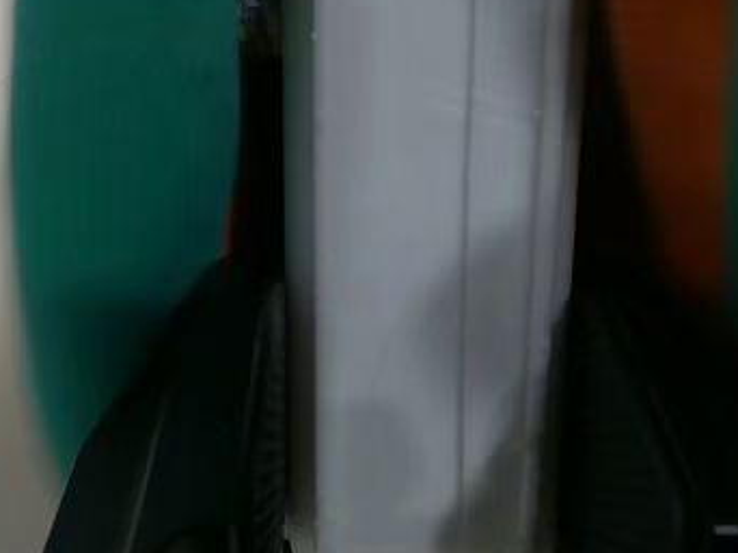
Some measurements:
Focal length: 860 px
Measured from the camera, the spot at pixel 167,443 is 6.6cm away.
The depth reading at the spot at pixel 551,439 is 8.3cm.
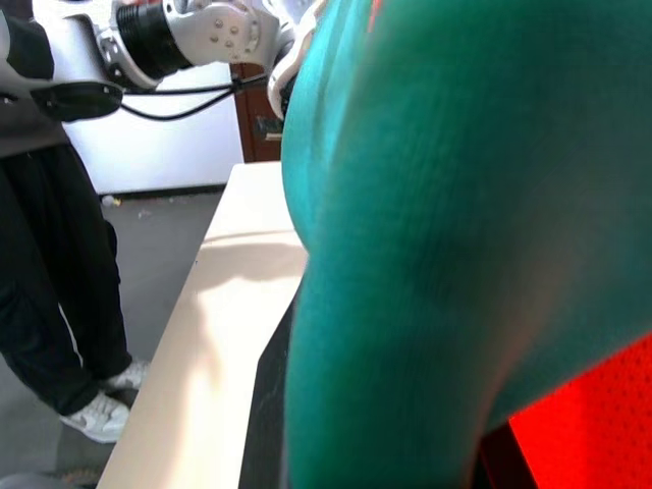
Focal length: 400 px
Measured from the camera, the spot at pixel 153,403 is 28.0cm away.
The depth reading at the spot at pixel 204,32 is 30.5cm.
